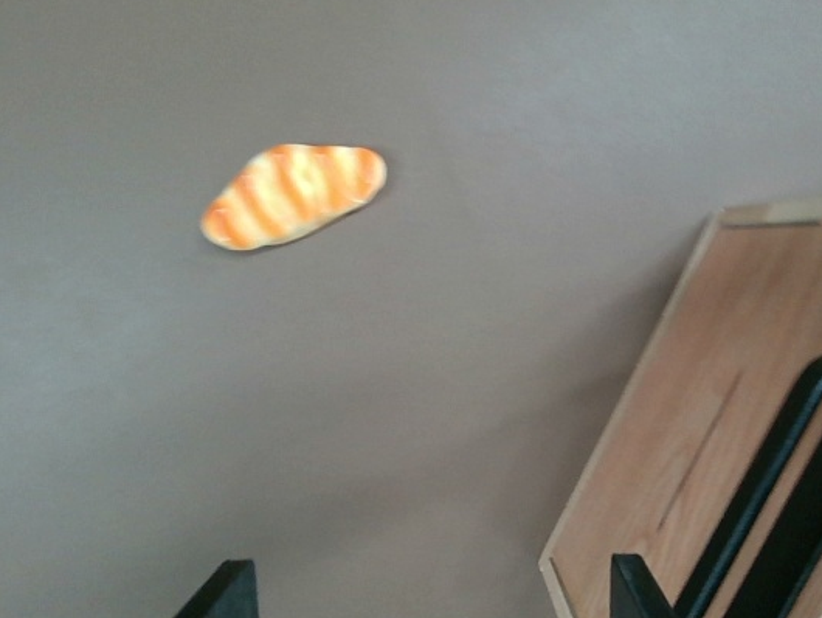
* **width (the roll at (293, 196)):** 6.3 cm
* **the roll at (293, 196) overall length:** 13.3 cm
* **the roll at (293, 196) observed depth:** 42.4 cm
